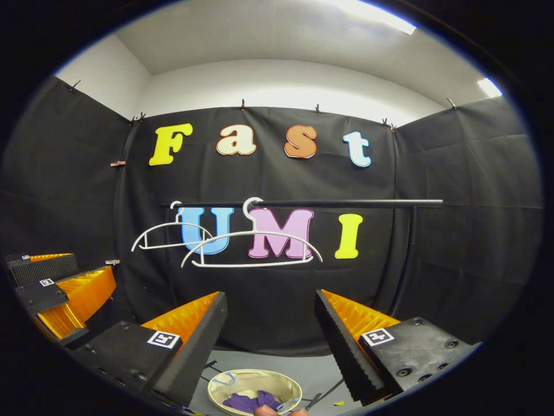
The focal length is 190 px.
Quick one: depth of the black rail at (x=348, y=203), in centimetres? 33.0
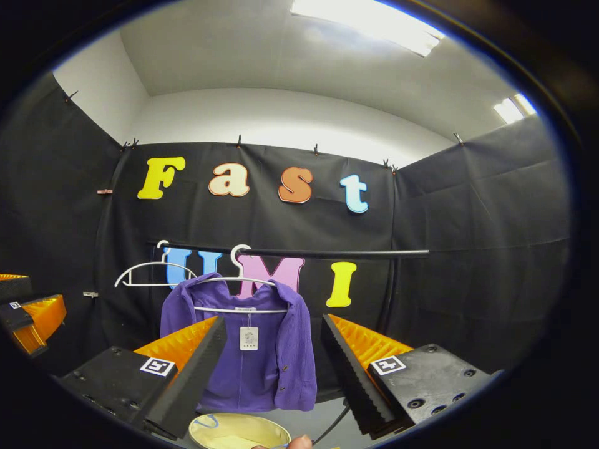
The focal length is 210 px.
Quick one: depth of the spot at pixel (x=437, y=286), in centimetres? 84.4
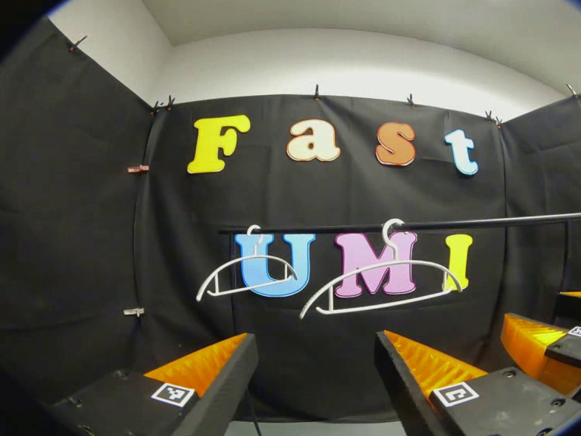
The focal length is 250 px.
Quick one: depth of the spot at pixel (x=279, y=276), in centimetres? 96.7
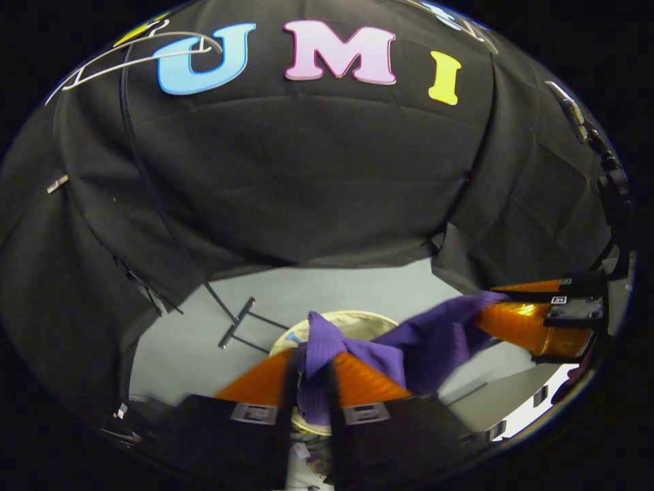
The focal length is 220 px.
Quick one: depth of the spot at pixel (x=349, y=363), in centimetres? 11.9
